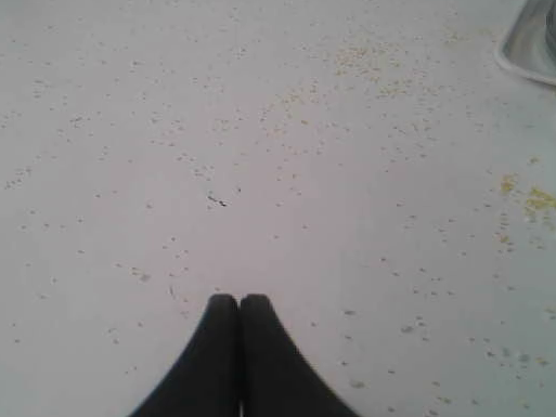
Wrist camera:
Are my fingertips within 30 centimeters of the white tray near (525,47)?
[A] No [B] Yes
[A]
